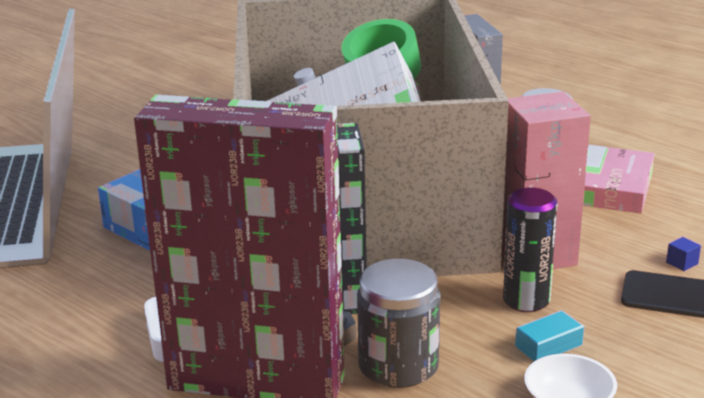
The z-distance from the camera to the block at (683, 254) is 1.3 m.
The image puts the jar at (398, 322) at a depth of 1.1 m.
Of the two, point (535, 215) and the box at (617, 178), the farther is the box at (617, 178).
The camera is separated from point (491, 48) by 1.5 m.
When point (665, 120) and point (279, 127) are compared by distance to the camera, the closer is point (279, 127).
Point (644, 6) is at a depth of 2.2 m.
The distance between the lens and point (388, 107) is 1.2 m.
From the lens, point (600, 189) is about 1.4 m away.
